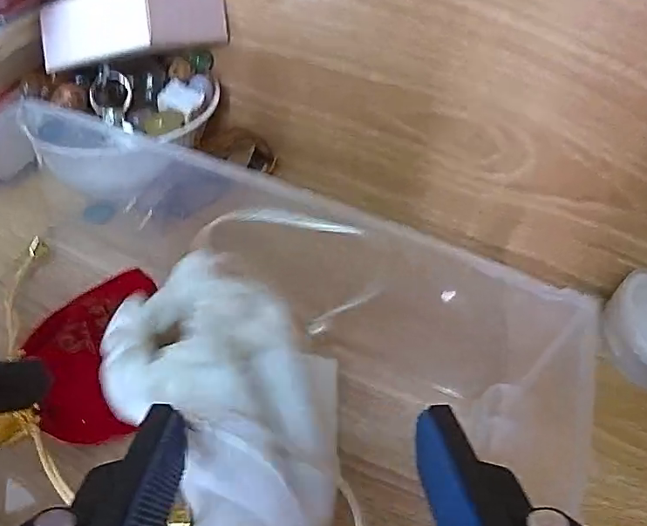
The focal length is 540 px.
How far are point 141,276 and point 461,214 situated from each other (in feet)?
0.587

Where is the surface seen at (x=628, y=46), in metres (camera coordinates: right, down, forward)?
(0.144, -0.102, 0.210)

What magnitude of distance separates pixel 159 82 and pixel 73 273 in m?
0.105

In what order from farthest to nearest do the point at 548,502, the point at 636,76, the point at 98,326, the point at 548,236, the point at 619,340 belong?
the point at 548,236 > the point at 619,340 > the point at 636,76 > the point at 98,326 > the point at 548,502

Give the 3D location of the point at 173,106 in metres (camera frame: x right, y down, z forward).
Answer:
(-0.073, -0.078, 0.253)

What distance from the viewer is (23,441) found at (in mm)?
182

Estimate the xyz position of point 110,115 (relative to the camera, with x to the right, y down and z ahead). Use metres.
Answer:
(-0.102, -0.072, 0.240)

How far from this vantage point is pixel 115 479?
0.277 ft

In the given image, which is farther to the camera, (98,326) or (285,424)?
(98,326)

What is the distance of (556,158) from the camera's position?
261 mm

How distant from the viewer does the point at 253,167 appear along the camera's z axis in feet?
0.999

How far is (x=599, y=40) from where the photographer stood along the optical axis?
0.214m

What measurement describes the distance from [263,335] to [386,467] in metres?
0.086

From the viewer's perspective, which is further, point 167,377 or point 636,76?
point 636,76

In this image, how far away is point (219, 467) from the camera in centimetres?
14.0

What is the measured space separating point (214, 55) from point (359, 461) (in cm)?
23.0

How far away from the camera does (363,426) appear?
21.5 cm

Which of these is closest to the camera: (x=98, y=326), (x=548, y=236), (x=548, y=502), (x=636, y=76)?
(x=548, y=502)

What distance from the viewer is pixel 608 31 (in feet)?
0.688

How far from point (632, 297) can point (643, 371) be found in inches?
1.58

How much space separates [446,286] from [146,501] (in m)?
0.134

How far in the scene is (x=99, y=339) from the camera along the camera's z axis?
190mm

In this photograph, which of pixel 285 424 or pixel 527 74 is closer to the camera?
pixel 285 424
